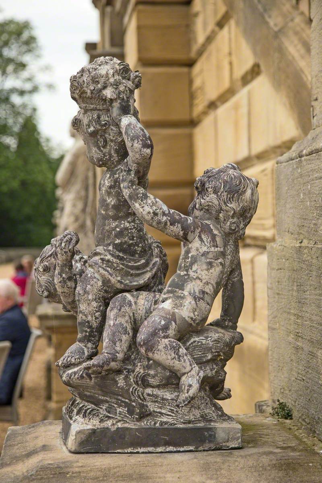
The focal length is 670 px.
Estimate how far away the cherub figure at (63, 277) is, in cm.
241.8
